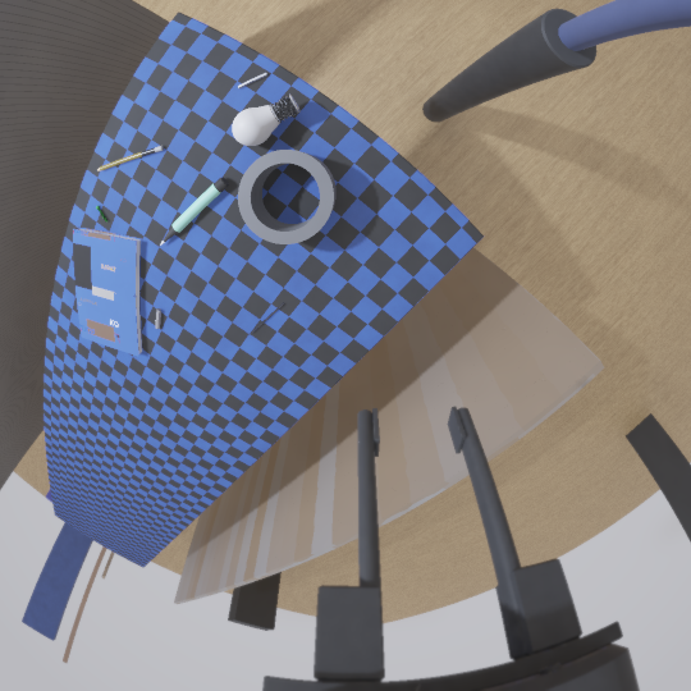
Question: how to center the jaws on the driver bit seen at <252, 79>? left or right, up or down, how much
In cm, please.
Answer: left: 14.4 centimeters / up: 21.7 centimeters

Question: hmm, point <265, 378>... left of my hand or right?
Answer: left

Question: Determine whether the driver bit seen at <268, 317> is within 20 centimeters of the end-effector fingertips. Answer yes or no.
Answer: no

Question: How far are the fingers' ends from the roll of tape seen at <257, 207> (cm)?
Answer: 30.8 centimeters

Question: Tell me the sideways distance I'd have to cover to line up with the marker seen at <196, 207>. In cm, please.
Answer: left: 22.2 centimeters

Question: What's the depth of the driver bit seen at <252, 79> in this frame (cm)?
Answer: 28.1 centimeters

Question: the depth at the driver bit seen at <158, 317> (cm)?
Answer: 43.4 centimeters

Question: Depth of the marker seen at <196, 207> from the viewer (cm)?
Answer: 34.9 centimeters

